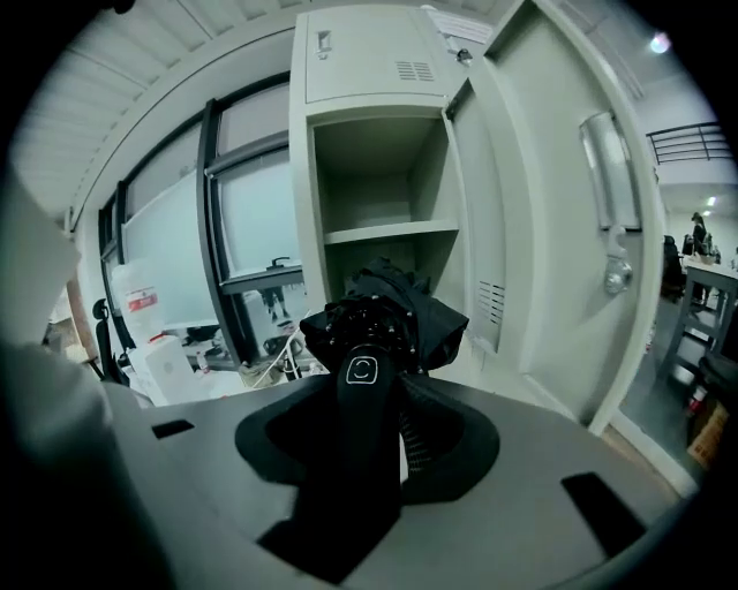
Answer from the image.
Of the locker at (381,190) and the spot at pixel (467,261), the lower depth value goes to the spot at pixel (467,261).
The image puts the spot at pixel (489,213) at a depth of twenty centimetres.
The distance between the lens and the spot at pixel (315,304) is twenty-nine centimetres.
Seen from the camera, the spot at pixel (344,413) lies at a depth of nine centimetres.
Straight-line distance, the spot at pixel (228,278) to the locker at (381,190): one hundred thirteen centimetres.
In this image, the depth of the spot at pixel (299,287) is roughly one hundred seven centimetres.
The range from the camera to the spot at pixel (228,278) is one hundred one centimetres.
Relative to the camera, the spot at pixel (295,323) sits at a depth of one hundred thirteen centimetres.
